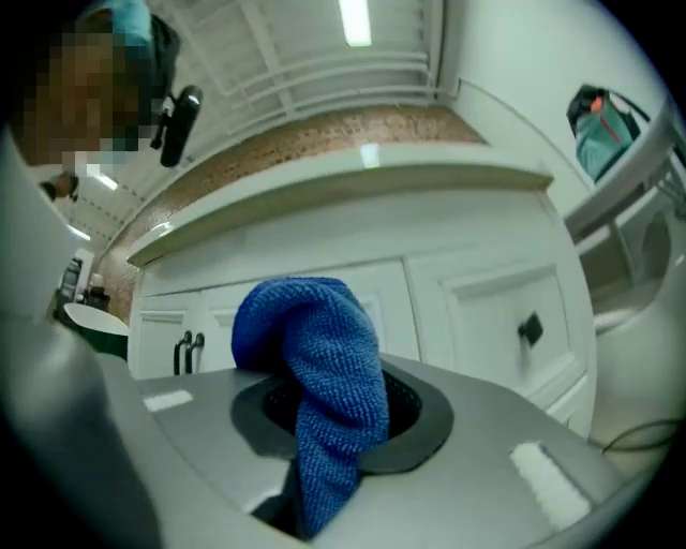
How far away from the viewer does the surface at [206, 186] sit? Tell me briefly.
Maybe 1108 millimeters.
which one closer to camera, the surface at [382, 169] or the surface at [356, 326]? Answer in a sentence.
It's the surface at [356, 326].
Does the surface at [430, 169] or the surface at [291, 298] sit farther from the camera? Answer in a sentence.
My answer is the surface at [430, 169].
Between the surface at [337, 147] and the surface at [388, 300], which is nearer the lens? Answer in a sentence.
Pretty sure it's the surface at [388, 300].
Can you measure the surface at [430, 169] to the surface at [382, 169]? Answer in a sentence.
It comes to 64 millimeters.
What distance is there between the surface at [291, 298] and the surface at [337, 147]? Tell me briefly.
Approximately 1247 millimeters.
